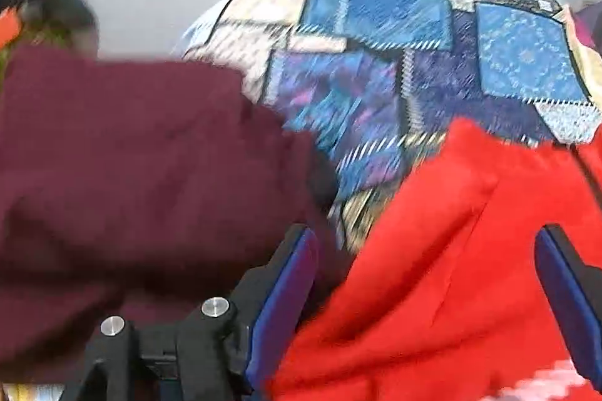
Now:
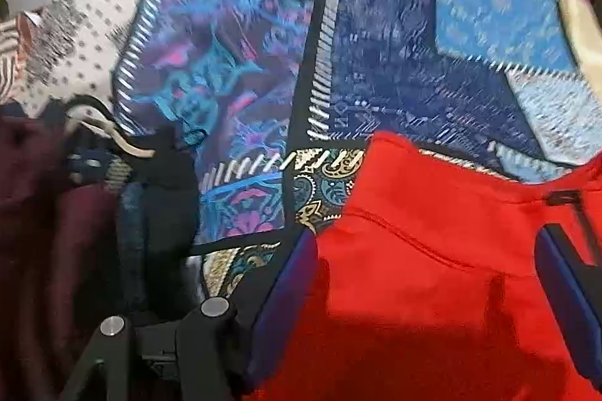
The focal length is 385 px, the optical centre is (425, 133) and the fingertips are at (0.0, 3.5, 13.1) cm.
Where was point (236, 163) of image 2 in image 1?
[367, 144]
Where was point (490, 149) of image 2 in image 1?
[524, 141]
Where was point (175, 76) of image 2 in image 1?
[308, 107]
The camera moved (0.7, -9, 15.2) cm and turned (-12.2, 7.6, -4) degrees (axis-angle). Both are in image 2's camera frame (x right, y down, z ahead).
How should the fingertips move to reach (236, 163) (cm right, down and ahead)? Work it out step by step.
Match in image 1: (367, 144)
Lens distortion: large, but it mostly cancels out here
Without the rotation = (367, 144) rotated by (12.2, -7.6, 4) degrees = (314, 54)
Disparity in y = 54 - 163 = -109 px
Pixels from centre = 54 - 133 = -79 px
Depth = (focal length · move down - pixels from centre · move ahead) / disparity = (385 · (-9) - (-79) · 15.2) / (-109) = (-3465 - (-1200.8)) / (-109) = -2264.2 / (-109) = 20.8 cm
Right of the camera ≈ -11.3 cm
Down from the camera ≈ 1.8 cm
Offset = (right, down, depth) - fingertips = (-11.3, 1.8, 20.8) - (0.0, 3.5, 13.1) = (-11.3, -1.7, 7.7) cm
Between the fingers? no
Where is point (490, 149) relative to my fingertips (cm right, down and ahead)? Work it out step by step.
Match in image 1: (524, 141)
Lens distortion: small
Without the rotation = (524, 141) rotated by (12.2, -7.6, 4) degrees = (474, 64)
Disparity in y = 64 - 149 = -85 px
Pixels from centre = 64 - 133 = -69 px
Depth = (focal length · move down - pixels from centre · move ahead) / disparity = (385 · (-9) - (-69) · 15.2) / (-85) = (-3465 - (-1048.8)) / (-85) = -2416.2 / (-85) = 28.4 cm
Right of the camera = (x - centre x) · depth / focal length = (490 - 425) · 28.4 / 385 = 4.8 cm
Down from the camera = (y - centre y) · depth / focal length = (149 - 133) · 28.4 / 385 = 1.2 cm
Offset = (right, down, depth) - fingertips = (4.8, 1.2, 28.4) - (0.0, 3.5, 13.1) = (4.8, -2.3, 15.3) cm
Between the fingers? no
